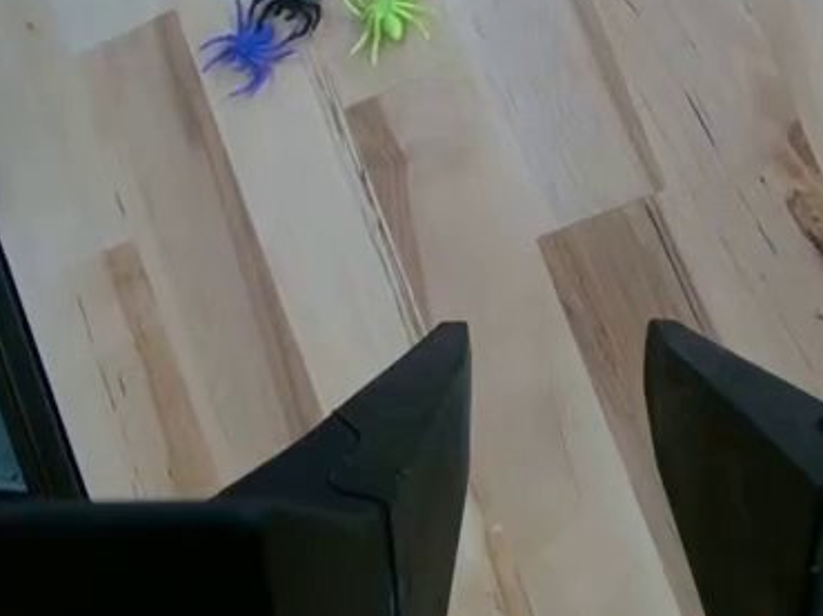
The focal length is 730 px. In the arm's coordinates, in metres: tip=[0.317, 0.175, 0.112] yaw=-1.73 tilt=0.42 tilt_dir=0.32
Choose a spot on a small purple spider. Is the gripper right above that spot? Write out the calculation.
Small purple spider: pixel (254, 50)
Going straight down, the gripper lands at: (611, 291)
Error right in the image ≈ -0.121 m
Error up in the image ≈ 0.082 m
Image right, in the arm's axes = (cos(yaw), sin(yaw)) = (cos(-1.73), sin(-1.73)) = (-0.159, -0.987)
Image up, in the arm's axes = (-sin(yaw), cos(yaw)) = (0.987, -0.159)
Move = error right × image right + error up × image up = -0.121 × (-0.159, -0.987) + 0.082 × (0.987, -0.159) = (0.100, 0.106) m
Target = tip + move = (0.317, 0.175) + (0.100, 0.106) = (0.417, 0.281) m
Distance to move = √(0.100² + 0.106²) = 0.146 m
Lined up (within 0.02 m)? 0.146 ≥ 0.02, so no
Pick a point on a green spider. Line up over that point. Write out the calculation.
Green spider: pixel (383, 7)
Going straight down, the gripper lands at: (611, 291)
Error right in the image ≈ -0.074 m
Error up in the image ≈ 0.093 m
Image right, in the arm's axes = (cos(yaw), sin(yaw)) = (cos(-1.73), sin(-1.73)) = (-0.159, -0.987)
Image up, in the arm's axes = (-sin(yaw), cos(yaw)) = (0.987, -0.159)
Move = error right × image right + error up × image up = -0.074 × (-0.159, -0.987) + 0.093 × (0.987, -0.159) = (0.104, 0.058) m
Target = tip + move = (0.317, 0.175) + (0.104, 0.058) = (0.421, 0.233) m
Distance to move = √(0.104² + 0.058²) = 0.119 m
Lined up to begin with (within 0.02 m)? 0.119 ≥ 0.02, so no
